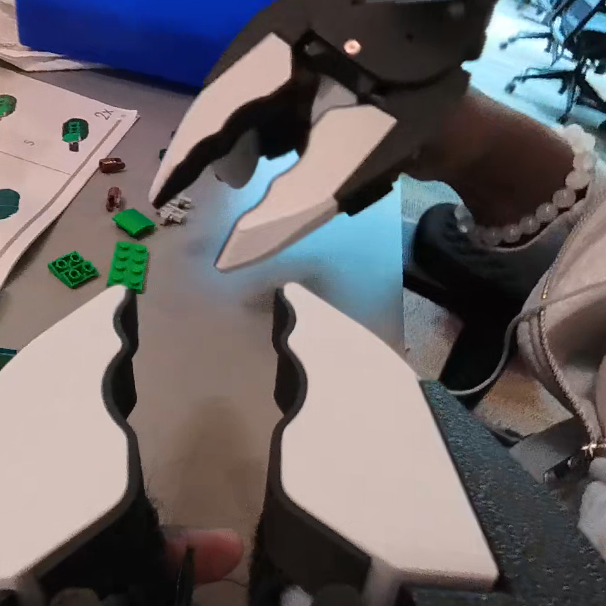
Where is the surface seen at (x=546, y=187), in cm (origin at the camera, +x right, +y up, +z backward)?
(12.5, 6.1, -30.9)

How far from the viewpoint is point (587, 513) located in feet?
0.69

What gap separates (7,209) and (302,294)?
0.18 meters

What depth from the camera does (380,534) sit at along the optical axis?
6.9 centimetres

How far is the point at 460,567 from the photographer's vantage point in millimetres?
67

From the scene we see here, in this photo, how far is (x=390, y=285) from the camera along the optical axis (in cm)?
31.2

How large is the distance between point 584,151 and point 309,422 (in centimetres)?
28.9

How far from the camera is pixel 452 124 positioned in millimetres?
272

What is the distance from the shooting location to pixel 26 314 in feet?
0.64

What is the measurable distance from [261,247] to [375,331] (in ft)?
0.29

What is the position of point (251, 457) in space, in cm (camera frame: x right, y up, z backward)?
(-2.1, -5.9, -19.2)

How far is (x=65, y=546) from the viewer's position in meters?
0.06

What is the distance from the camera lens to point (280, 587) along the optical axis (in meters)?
0.16

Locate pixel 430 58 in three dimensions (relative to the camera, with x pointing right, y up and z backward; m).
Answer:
(0.047, 0.097, -0.222)

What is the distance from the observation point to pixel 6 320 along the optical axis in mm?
189
